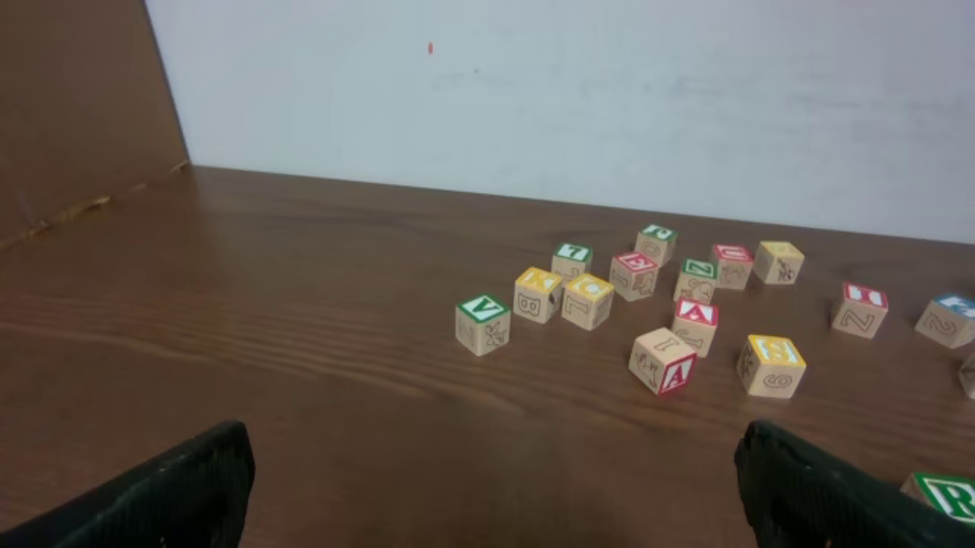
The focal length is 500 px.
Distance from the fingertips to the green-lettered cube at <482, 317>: 0.261 m.
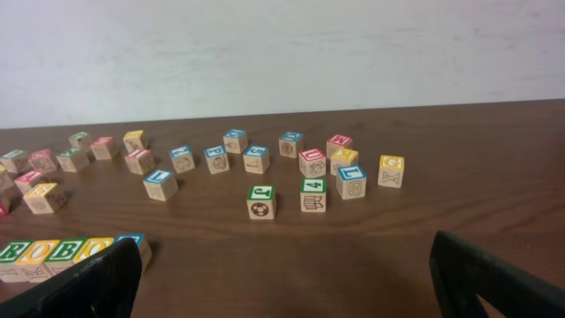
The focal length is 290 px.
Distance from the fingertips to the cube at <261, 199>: 0.243 m.
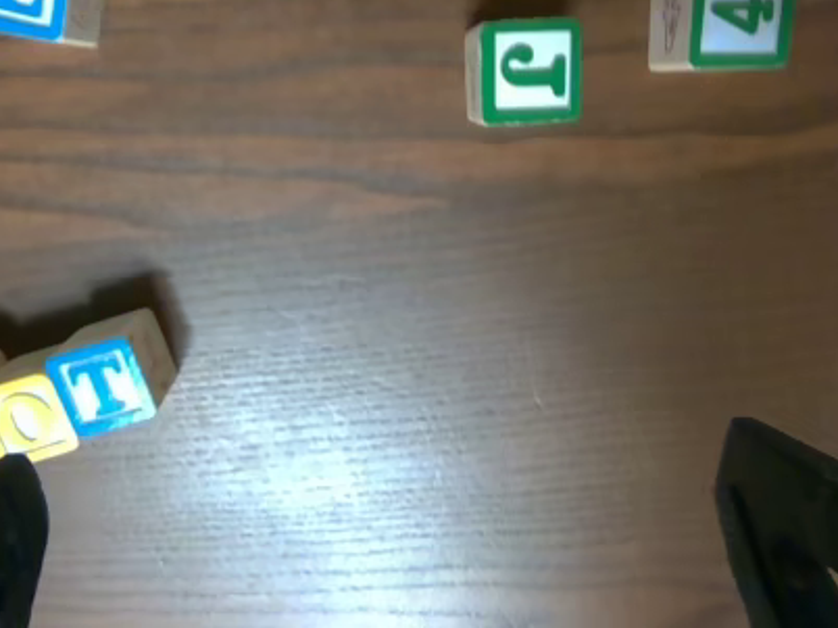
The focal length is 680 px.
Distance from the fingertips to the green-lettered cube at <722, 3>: 0.183 m.
